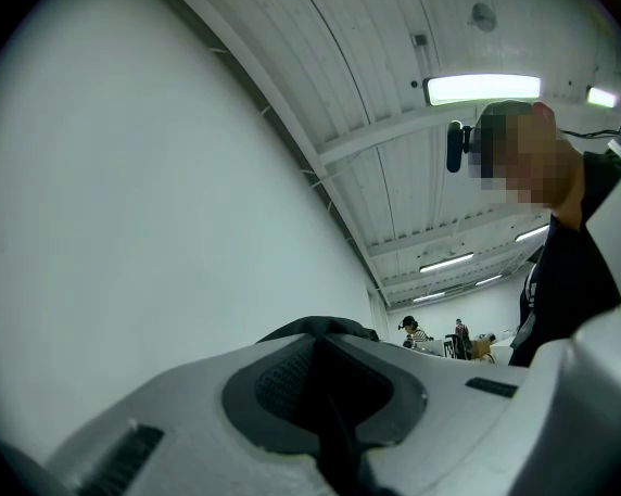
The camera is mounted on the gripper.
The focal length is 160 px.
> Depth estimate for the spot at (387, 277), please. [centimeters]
Approx. 402.2 centimeters.
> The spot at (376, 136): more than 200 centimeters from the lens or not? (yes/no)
No.
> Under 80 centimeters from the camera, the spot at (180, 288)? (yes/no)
Yes.
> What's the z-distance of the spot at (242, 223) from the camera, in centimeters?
Approx. 62.9 centimeters.
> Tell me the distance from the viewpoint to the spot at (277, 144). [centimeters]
Approx. 114.9 centimeters.
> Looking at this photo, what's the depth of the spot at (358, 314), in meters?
Approx. 1.867 meters.
